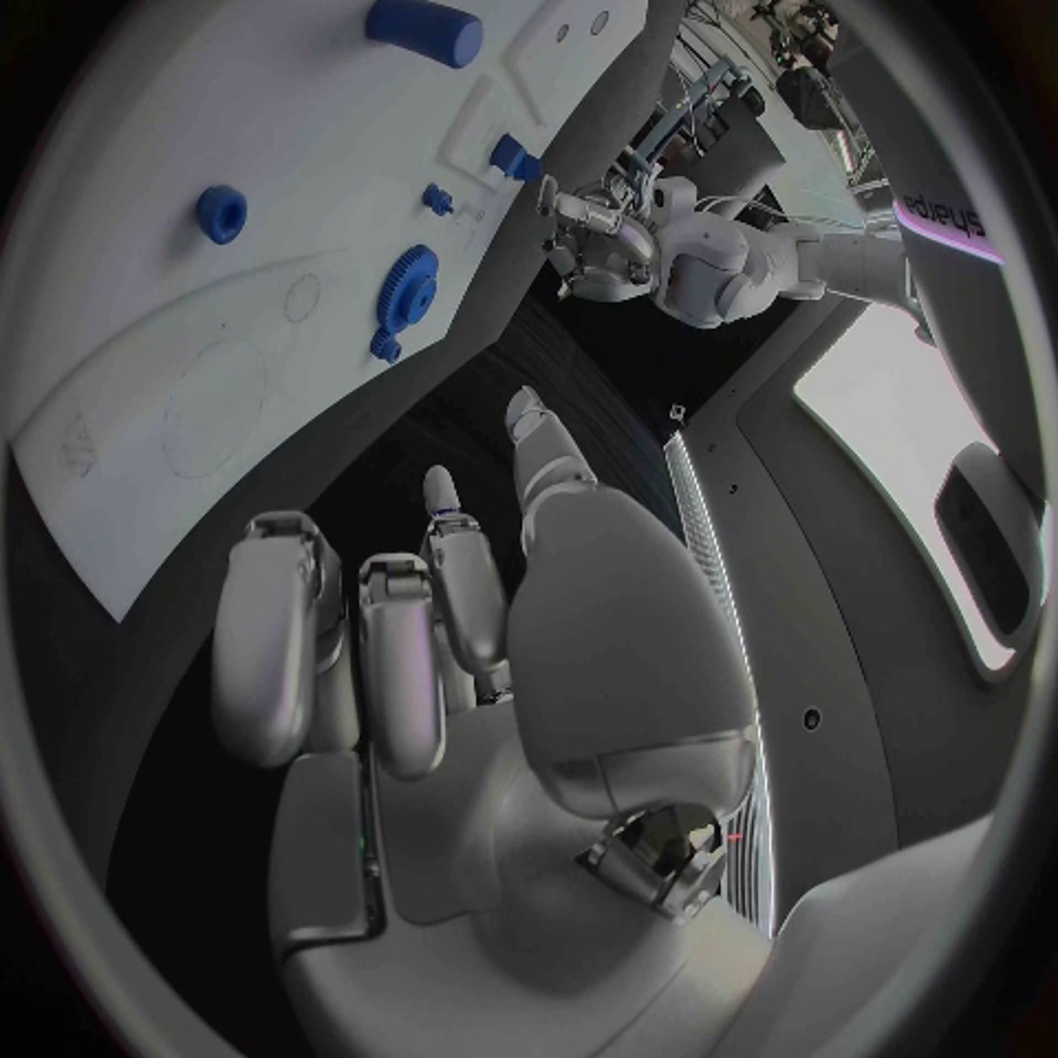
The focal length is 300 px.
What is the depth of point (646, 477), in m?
2.256
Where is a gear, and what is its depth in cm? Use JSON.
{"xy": [406, 289], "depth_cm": 17.8}
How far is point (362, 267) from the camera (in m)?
0.138
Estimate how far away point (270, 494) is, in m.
0.190
